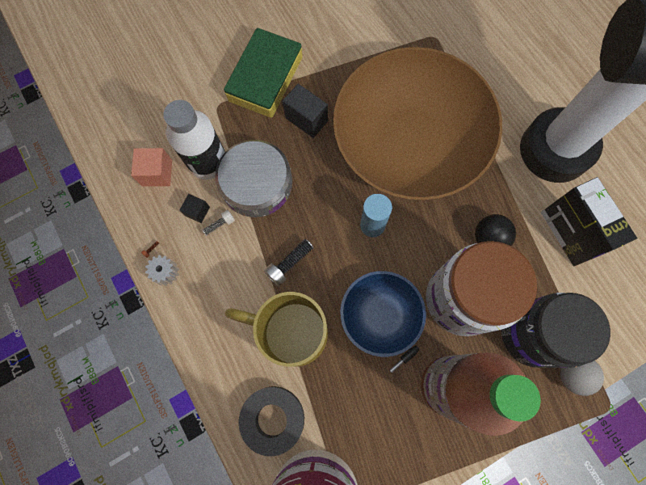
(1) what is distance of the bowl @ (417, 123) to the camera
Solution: 58.3 centimetres.
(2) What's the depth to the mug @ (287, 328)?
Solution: 52.5 centimetres.
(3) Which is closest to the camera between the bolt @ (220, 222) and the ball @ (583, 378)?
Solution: The ball.
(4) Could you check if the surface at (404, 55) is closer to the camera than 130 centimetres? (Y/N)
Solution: Y.
